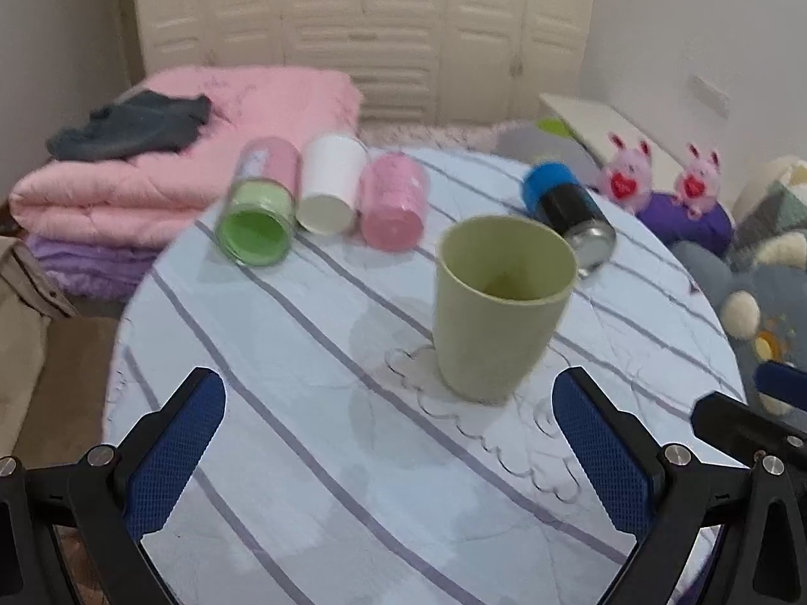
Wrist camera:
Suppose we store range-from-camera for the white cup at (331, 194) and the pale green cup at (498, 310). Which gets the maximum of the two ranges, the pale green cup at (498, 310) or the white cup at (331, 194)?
the white cup
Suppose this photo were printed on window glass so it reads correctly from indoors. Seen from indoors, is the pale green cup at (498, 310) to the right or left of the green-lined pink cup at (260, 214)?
right
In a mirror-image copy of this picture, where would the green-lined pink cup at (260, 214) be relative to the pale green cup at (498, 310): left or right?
right
